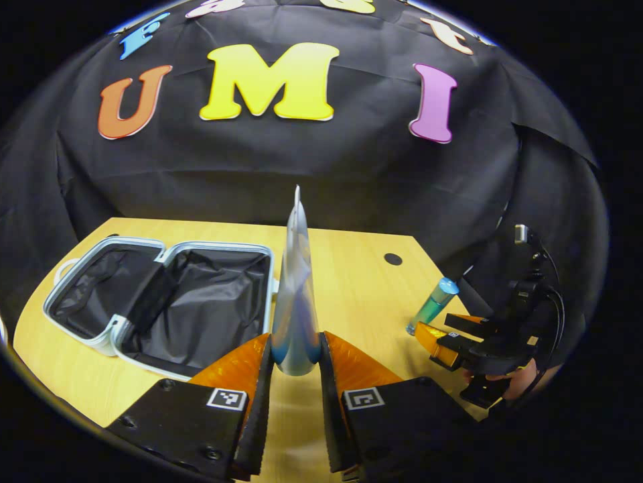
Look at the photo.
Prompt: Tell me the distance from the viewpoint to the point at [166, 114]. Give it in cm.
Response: 37cm, roughly.

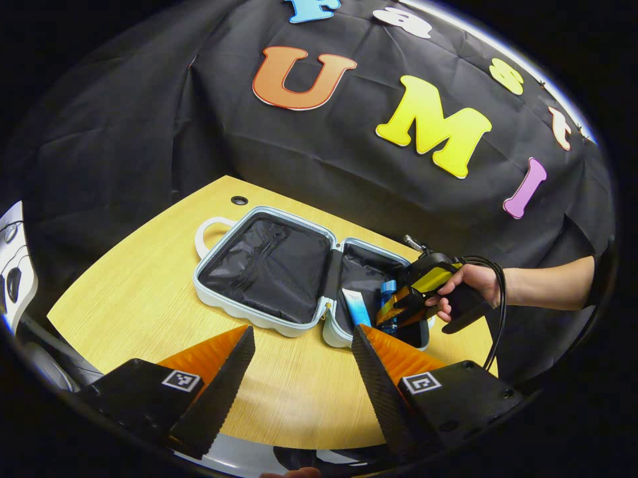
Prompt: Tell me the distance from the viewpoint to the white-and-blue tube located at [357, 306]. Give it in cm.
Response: 41cm, roughly.

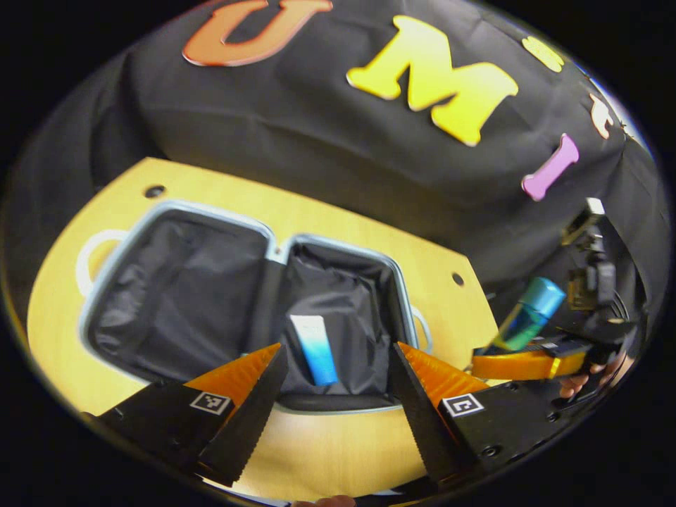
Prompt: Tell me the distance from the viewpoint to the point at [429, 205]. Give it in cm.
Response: 57cm, roughly.

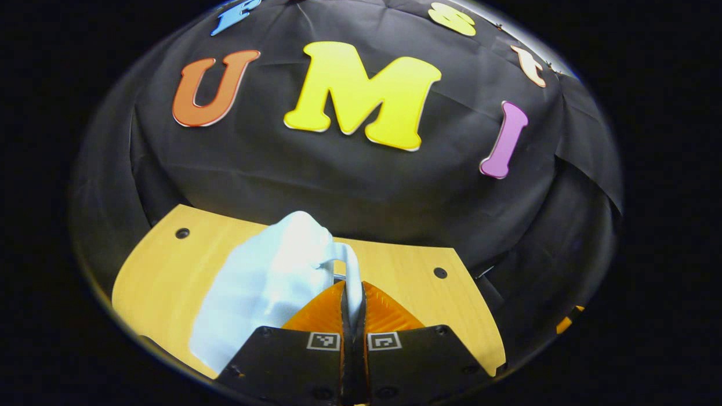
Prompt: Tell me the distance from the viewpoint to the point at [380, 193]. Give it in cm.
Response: 49cm, roughly.

